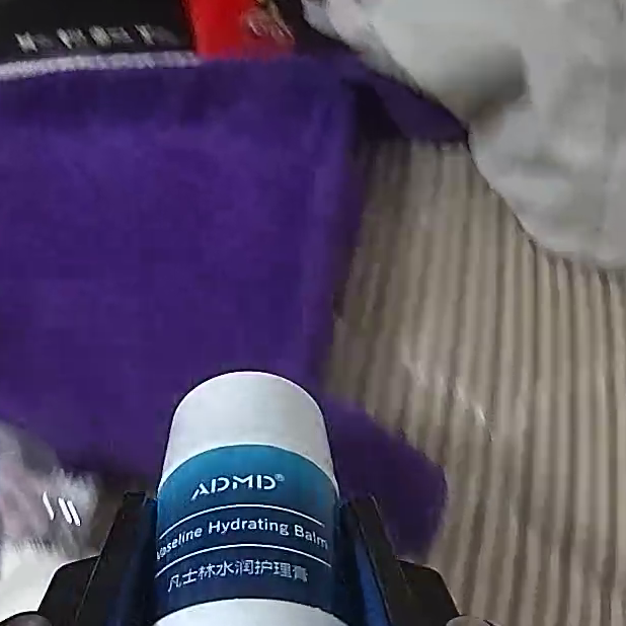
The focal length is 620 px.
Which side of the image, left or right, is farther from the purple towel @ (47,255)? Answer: right
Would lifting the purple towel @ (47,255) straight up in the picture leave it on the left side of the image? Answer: yes
